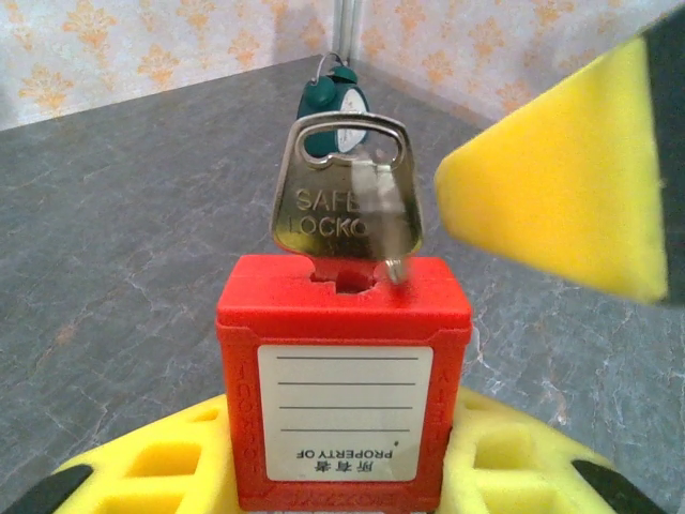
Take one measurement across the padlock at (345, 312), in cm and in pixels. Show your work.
Real span: about 3.6 cm
Opposite edges: (218, 309), (470, 315)
Span in the image = sqrt((470 - 218)^2 + (315 - 309)^2) = 252 px
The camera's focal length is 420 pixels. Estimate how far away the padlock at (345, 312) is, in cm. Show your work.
Depth = focal length * real span / span in the image = 420 * 3.6 / 252 = 6.0 cm
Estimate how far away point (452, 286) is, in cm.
6.6
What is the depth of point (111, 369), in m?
0.289
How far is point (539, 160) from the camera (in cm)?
6.3
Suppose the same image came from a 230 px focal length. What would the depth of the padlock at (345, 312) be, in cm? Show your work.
Depth = focal length * real span / span in the image = 230 * 3.6 / 252 = 3.3 cm
